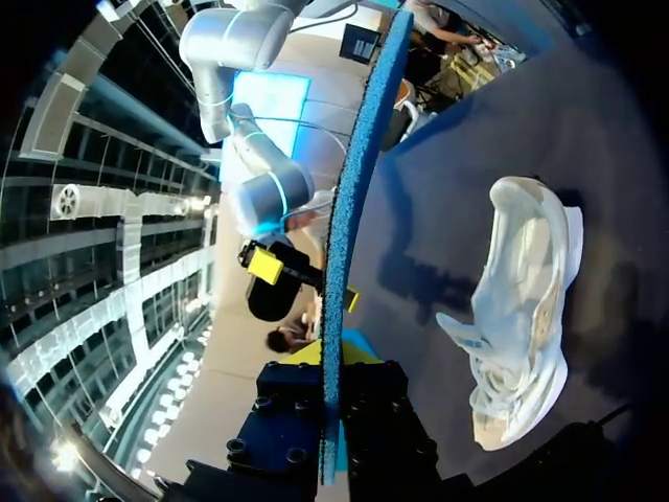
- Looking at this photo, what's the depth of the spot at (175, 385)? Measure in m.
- About 4.04 meters
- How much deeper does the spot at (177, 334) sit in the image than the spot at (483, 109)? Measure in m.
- About 5.00 meters
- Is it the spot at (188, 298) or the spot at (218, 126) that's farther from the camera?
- The spot at (188, 298)
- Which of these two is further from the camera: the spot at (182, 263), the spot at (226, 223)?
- The spot at (182, 263)
